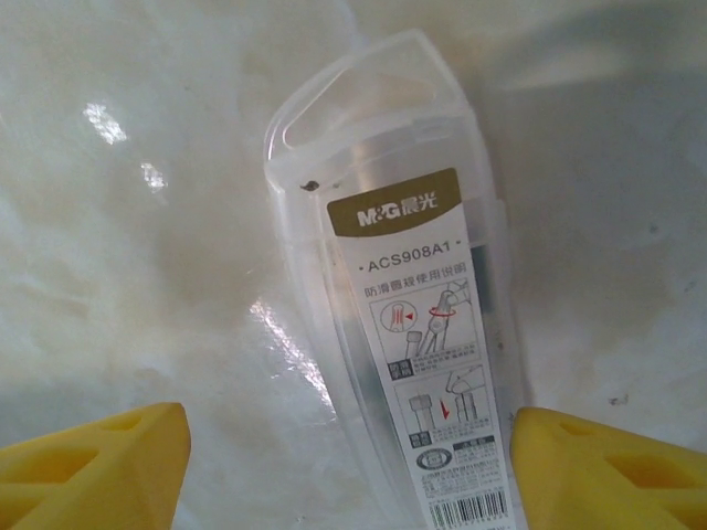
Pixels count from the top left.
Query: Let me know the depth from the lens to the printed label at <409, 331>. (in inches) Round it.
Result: Roughly 4 in
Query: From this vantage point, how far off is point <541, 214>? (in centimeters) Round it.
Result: Roughly 10 cm
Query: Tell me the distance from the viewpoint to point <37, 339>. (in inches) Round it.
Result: Roughly 4 in
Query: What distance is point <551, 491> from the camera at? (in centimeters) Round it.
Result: Roughly 8 cm
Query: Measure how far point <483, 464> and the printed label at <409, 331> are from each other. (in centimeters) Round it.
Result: Roughly 5 cm
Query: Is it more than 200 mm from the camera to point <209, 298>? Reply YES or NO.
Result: NO
